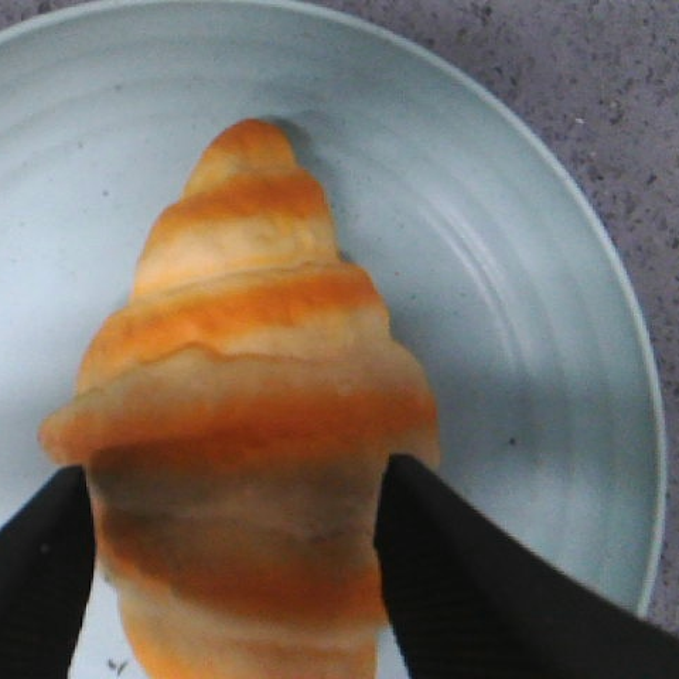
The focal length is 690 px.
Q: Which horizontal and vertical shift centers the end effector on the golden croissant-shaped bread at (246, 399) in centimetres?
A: Right 0.0 centimetres, up 1.4 centimetres
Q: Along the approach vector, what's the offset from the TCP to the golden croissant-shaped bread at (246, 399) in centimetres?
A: 1.4 centimetres
